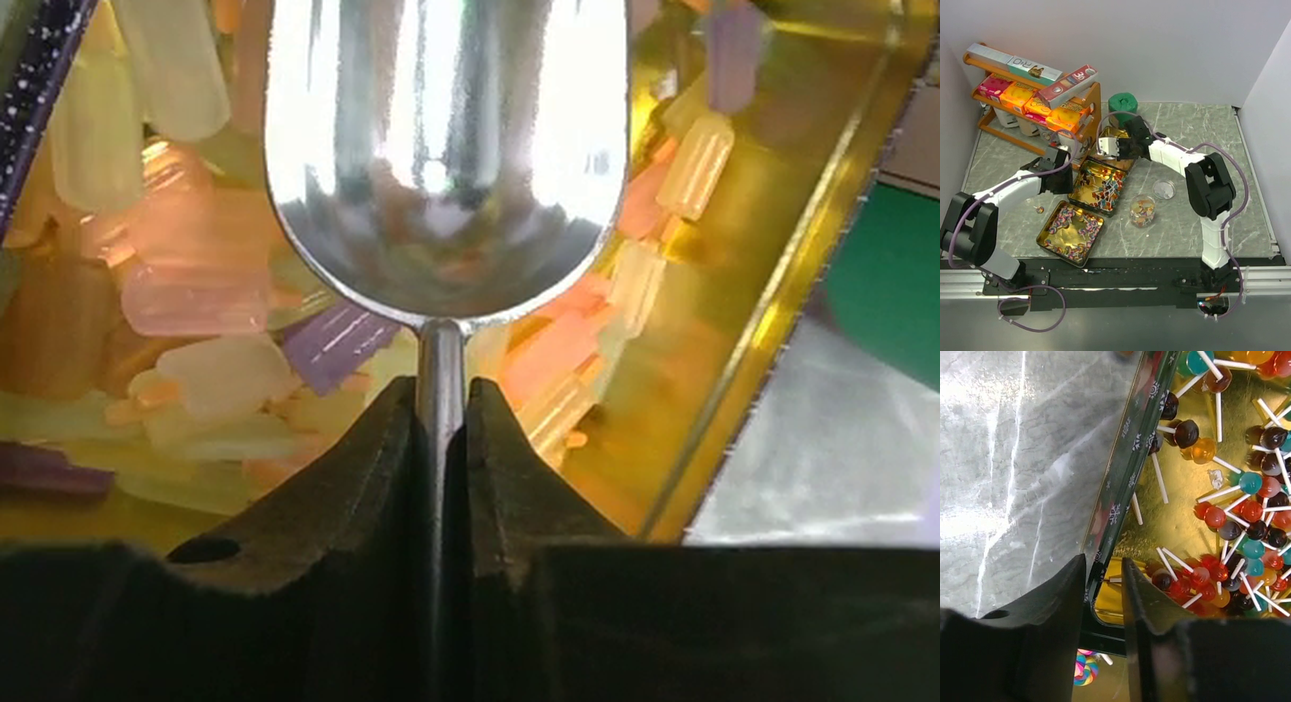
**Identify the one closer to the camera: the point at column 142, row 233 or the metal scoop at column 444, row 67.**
metal scoop at column 444, row 67

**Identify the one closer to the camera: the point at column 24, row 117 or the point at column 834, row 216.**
point at column 24, row 117

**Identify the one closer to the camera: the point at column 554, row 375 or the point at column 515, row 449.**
point at column 515, row 449

